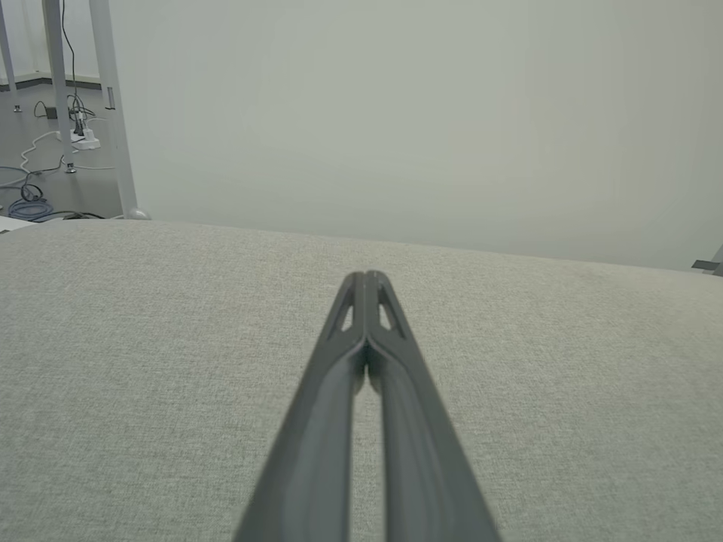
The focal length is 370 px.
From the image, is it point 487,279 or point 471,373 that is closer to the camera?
point 471,373

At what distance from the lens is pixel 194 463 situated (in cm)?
19.9

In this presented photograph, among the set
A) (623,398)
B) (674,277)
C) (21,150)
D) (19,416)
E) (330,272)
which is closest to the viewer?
(19,416)

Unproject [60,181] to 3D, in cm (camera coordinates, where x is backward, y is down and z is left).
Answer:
(-127.2, -33.0, 110.4)

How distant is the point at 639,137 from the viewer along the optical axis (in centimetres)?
61.8

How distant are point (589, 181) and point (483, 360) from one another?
53.7 cm

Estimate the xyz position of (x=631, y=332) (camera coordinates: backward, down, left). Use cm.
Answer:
(-35.9, 6.0, -26.2)

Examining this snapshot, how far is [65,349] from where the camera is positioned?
0.804ft

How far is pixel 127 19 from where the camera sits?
49.3cm

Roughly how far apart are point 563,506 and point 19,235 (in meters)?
0.546

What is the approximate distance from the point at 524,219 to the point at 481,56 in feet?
0.998

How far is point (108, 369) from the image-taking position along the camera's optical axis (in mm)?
237

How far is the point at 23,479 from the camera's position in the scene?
0.178 meters

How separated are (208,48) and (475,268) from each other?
0.495 m

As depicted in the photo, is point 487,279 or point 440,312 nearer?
point 440,312

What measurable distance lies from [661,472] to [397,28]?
0.575 metres

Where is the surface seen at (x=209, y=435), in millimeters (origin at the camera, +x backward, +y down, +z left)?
(-212, 96, 88)

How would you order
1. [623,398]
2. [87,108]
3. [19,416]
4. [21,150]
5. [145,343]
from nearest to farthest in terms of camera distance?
1. [19,416]
2. [145,343]
3. [623,398]
4. [21,150]
5. [87,108]

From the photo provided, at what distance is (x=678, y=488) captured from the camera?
0.228 metres

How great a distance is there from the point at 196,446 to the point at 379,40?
21.83 inches

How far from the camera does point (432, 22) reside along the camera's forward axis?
1.680 ft

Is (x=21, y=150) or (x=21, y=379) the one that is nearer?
(x=21, y=379)

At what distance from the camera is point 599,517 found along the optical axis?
0.682 ft
